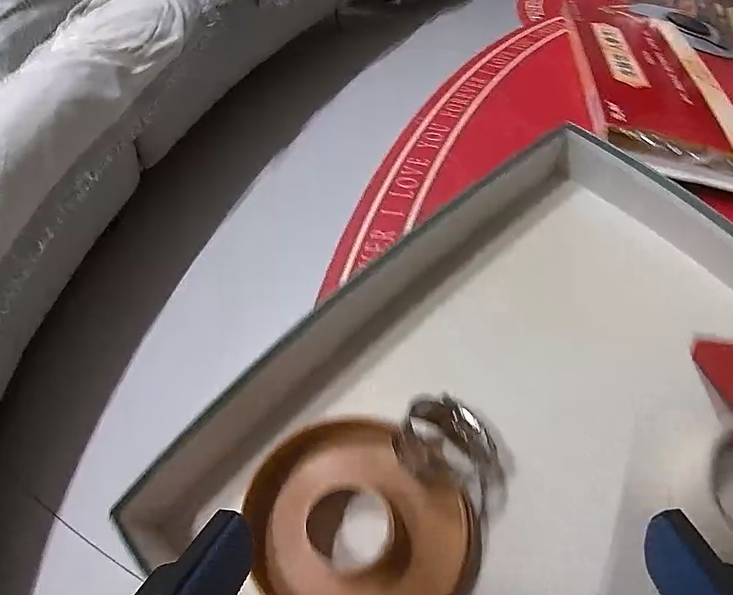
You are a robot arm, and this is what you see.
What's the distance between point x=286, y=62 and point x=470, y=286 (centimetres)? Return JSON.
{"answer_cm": 132.1}

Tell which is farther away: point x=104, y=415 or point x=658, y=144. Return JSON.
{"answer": "point x=104, y=415"}

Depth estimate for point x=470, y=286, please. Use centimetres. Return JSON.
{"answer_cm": 21.2}

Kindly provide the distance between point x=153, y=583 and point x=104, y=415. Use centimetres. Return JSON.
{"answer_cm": 76.1}

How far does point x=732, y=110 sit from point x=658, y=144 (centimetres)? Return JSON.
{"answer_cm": 11.8}

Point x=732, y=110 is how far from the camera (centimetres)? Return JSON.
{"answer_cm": 26.0}

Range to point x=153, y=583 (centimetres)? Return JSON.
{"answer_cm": 7.4}

